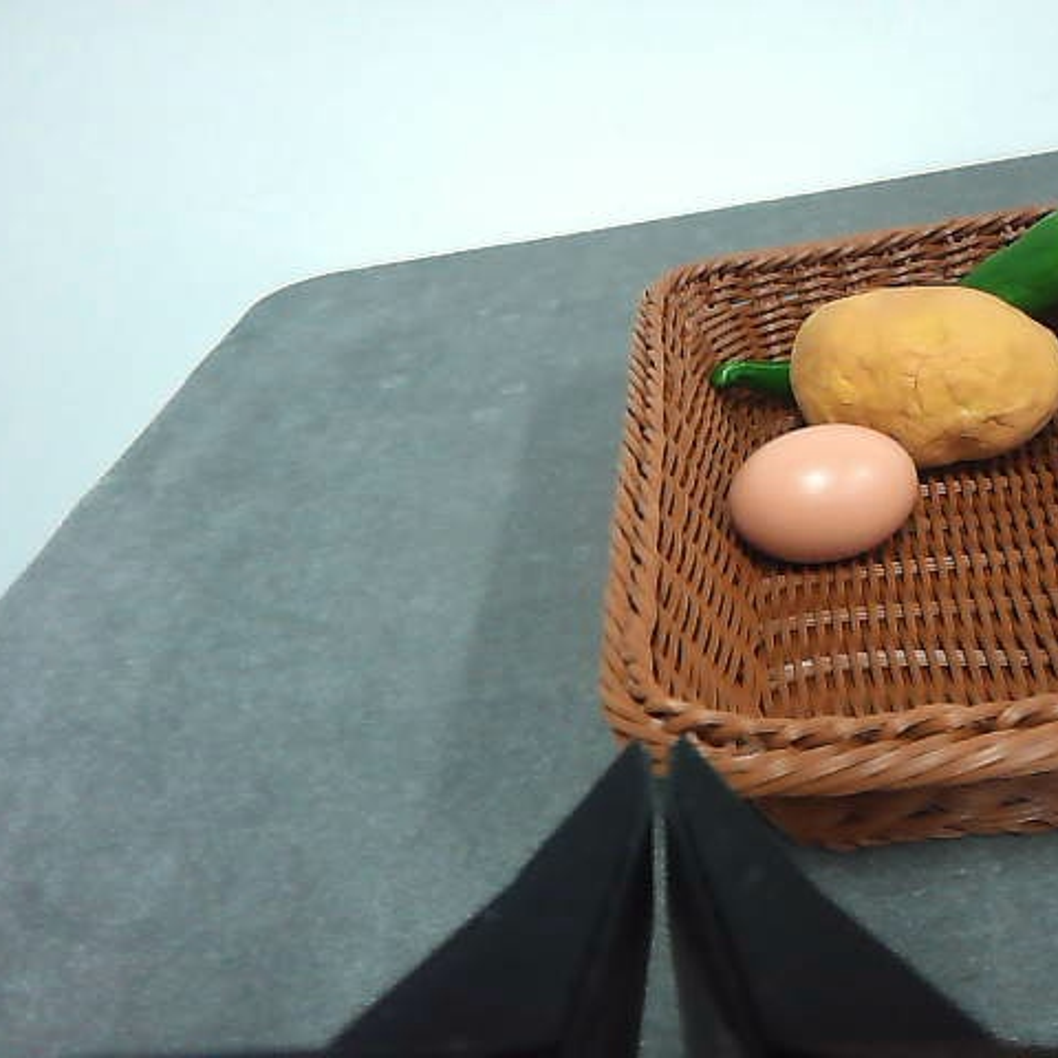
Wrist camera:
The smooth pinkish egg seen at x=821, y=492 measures 5.9 cm across.
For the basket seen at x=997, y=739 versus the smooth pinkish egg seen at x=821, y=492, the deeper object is the smooth pinkish egg.
